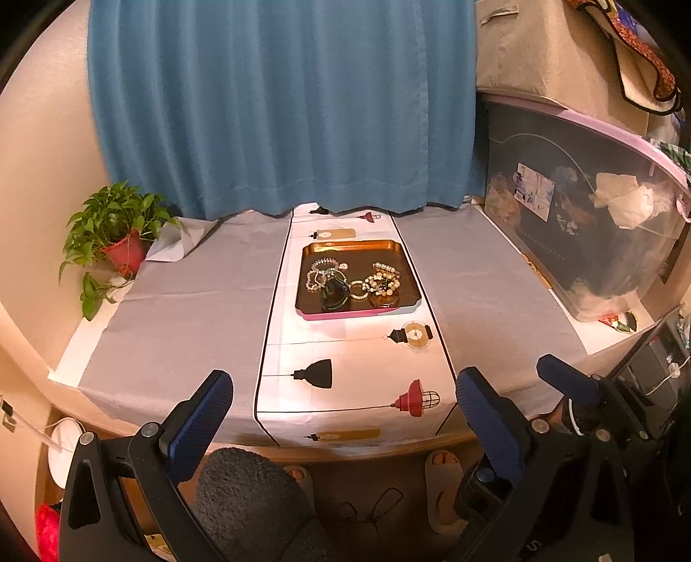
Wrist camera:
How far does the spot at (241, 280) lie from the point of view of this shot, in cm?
61.3 centimeters
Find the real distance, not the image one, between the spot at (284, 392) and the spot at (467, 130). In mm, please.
818 millimeters
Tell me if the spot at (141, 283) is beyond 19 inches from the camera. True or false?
True
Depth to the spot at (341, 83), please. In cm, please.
54.5 centimeters
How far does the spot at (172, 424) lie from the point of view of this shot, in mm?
75 millimeters
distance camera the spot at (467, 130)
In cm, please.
61.6 centimeters
